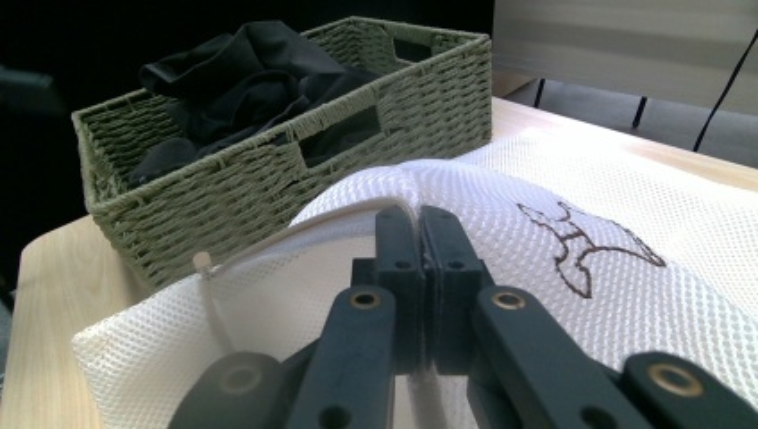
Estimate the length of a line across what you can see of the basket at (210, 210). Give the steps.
Actual size ≈ 37.0 cm
Edges: (88, 210), (491, 69)
Size in the image = √((491 - 88)² + (210 - 69)²) = 427 px
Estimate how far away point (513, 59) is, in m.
1.585
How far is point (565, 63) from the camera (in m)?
1.427
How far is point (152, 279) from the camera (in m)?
0.284
